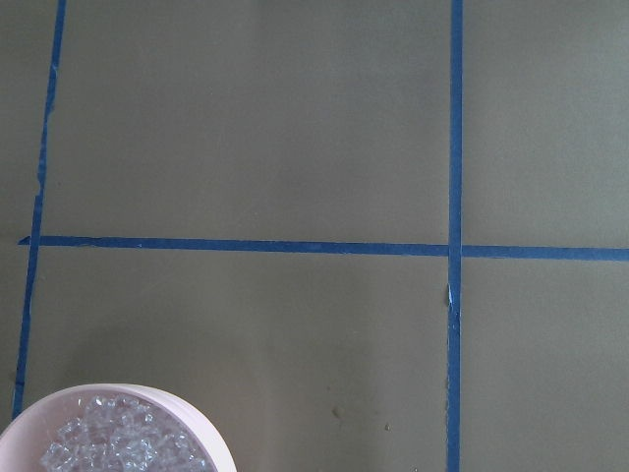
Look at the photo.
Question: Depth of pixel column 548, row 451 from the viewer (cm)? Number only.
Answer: 36.6

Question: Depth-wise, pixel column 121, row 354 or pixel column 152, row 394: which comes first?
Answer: pixel column 152, row 394

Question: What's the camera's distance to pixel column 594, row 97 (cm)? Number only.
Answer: 38.9

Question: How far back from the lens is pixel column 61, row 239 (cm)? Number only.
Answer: 45.0

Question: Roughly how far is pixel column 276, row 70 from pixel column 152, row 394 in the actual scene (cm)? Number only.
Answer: 30.4

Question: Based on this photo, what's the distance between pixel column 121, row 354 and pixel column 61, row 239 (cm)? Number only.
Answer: 13.0

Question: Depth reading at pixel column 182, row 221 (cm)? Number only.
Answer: 43.3

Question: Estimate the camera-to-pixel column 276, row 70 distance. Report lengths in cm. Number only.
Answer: 43.5

